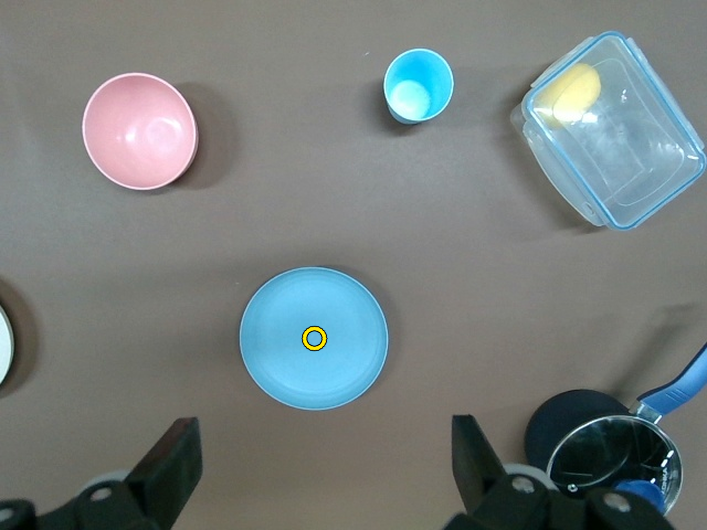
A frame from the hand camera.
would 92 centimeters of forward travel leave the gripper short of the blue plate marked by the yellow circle no
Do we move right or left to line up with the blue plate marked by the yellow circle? left
